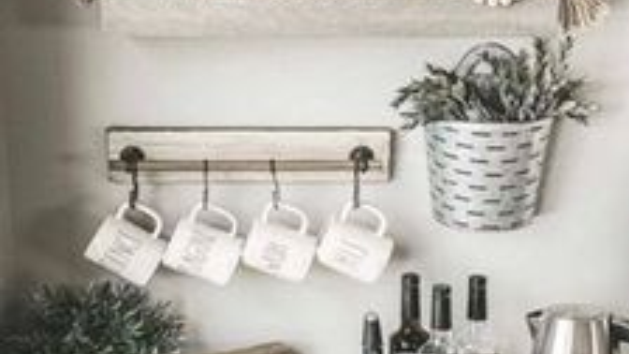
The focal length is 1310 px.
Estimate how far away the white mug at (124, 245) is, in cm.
204.5
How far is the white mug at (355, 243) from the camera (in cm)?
204.9
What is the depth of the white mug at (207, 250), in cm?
203.3
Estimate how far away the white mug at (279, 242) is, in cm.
204.3
